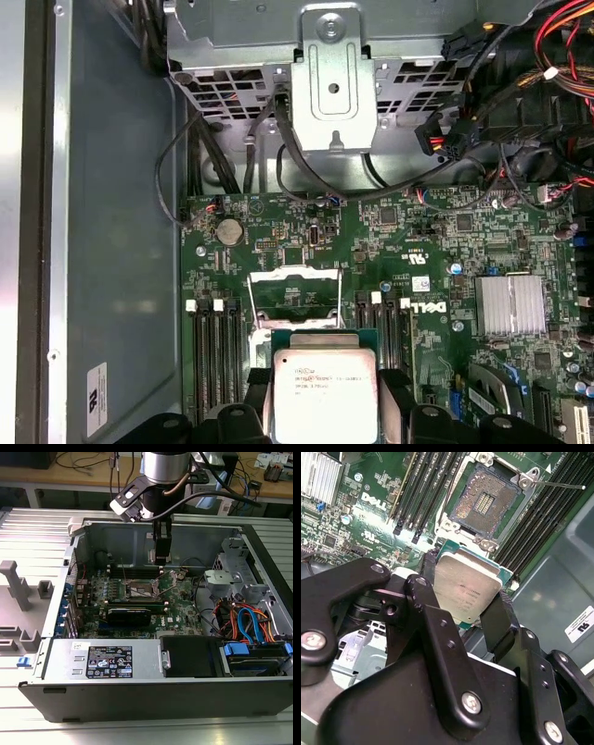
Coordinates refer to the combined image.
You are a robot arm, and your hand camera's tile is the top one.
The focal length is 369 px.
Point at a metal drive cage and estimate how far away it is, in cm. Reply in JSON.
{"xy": [334, 84], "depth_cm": 21.0}
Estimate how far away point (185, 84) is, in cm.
23.4
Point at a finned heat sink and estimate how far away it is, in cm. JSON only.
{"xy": [509, 303], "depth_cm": 26.6}
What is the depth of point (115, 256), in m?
0.20
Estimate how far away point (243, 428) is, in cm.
10.0
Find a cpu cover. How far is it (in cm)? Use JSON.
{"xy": [295, 271], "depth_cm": 28.4}
